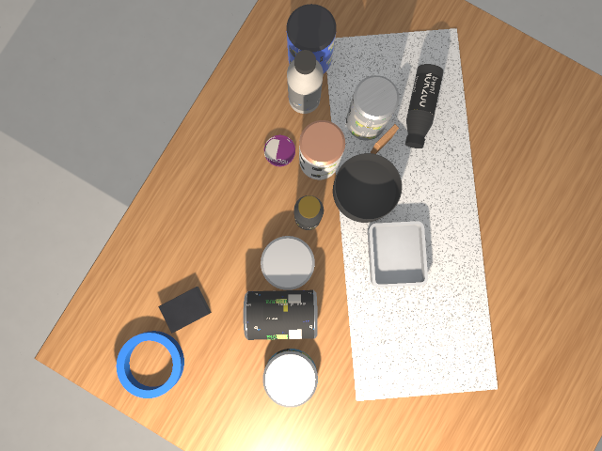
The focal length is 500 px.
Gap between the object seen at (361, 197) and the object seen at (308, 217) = 28 millimetres
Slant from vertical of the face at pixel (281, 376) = 90 degrees
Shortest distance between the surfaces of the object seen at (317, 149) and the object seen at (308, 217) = 41 millimetres
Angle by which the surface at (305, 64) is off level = 1 degree
